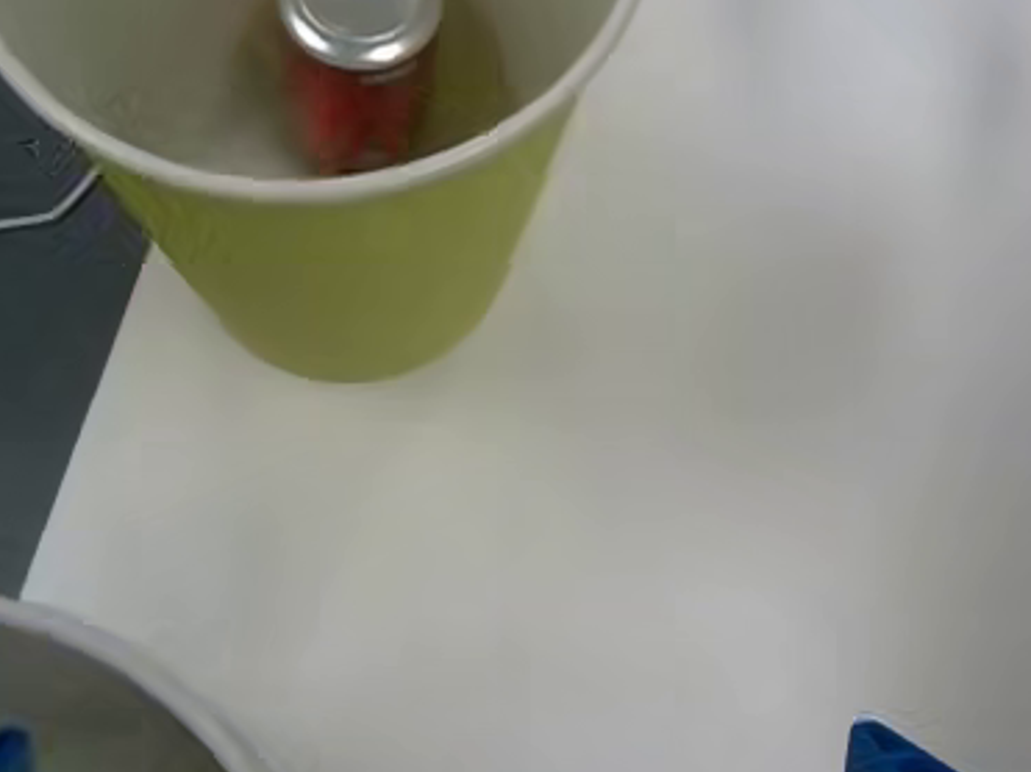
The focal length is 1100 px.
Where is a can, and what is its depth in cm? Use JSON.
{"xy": [362, 31], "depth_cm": 42.9}
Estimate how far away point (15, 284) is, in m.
1.338
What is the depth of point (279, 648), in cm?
49.3
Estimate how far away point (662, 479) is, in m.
0.521
